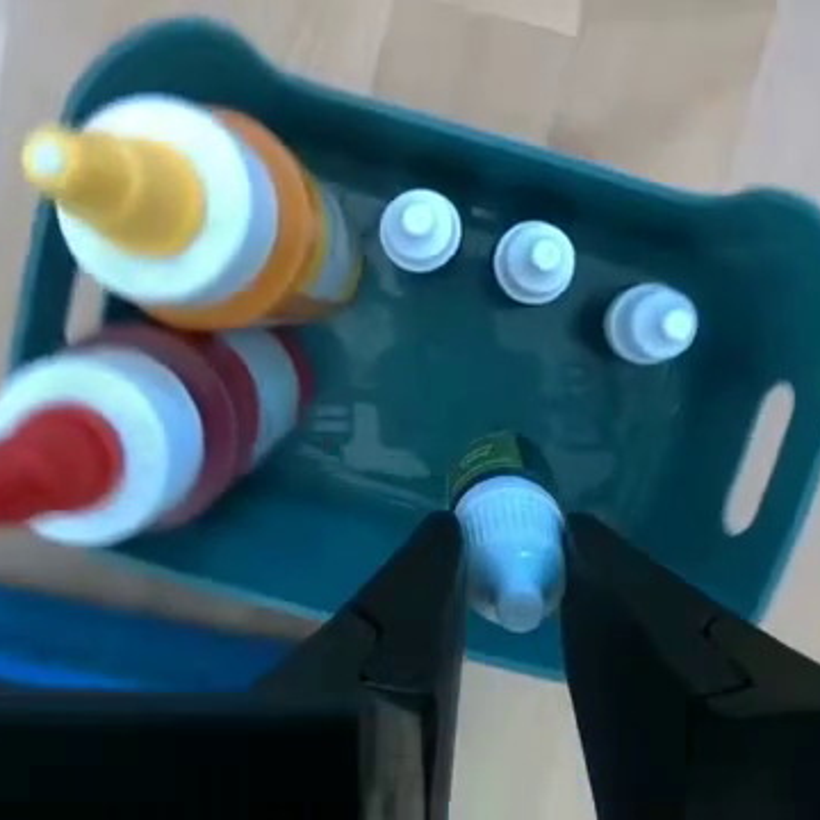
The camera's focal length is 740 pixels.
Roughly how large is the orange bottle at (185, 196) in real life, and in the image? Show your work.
True size ≈ 3.8 cm
Opposite edges: (129, 98), (259, 323)
Size in the image = √((259 - 129)² + (323 - 98)²) = 260 px
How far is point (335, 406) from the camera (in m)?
0.198
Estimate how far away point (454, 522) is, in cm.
10.2
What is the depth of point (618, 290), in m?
0.193
